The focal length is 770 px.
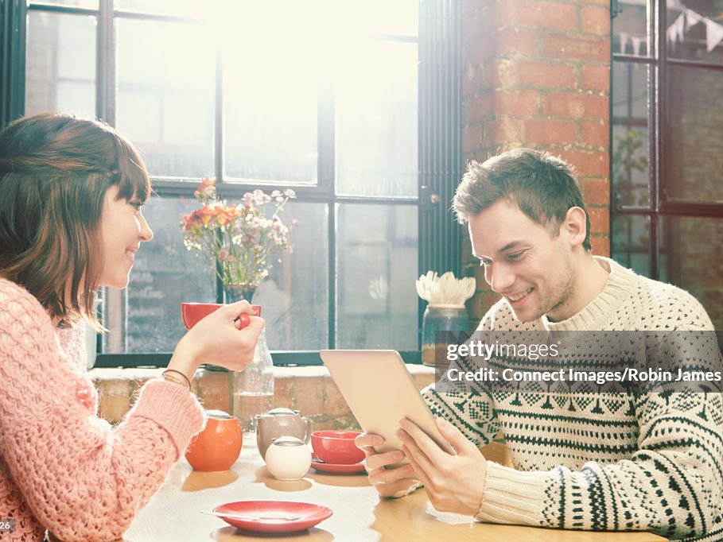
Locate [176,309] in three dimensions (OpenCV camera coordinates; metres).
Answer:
(-0.62, 0.13, 2.56)

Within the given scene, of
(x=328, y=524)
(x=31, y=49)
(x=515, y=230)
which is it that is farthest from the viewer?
(x=31, y=49)

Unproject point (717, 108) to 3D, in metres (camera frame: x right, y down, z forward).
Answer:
(1.34, -0.62, 2.92)

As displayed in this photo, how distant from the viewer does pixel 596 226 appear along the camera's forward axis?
8.70ft

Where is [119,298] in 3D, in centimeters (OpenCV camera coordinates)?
(-79, 9, 252)

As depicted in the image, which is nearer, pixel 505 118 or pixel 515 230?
pixel 515 230

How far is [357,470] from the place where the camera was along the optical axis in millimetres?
1550

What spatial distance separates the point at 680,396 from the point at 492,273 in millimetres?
478

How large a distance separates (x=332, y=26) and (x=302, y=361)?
1.20 m

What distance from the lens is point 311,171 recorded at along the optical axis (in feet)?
8.99

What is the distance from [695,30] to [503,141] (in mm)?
992

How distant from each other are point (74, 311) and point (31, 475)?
33cm

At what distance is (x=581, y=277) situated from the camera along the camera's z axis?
5.21 feet

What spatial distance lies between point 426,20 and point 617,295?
160 cm

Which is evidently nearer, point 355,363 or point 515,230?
point 355,363

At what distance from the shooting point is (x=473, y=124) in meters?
2.73

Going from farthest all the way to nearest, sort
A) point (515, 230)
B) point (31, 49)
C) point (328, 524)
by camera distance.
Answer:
point (31, 49), point (515, 230), point (328, 524)

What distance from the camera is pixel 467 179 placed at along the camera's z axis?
1621 millimetres

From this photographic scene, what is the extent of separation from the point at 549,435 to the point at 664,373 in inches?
14.2

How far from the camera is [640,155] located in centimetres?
284

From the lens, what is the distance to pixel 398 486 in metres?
1.34

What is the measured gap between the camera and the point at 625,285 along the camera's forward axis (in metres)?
1.53

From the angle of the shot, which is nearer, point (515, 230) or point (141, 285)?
point (515, 230)
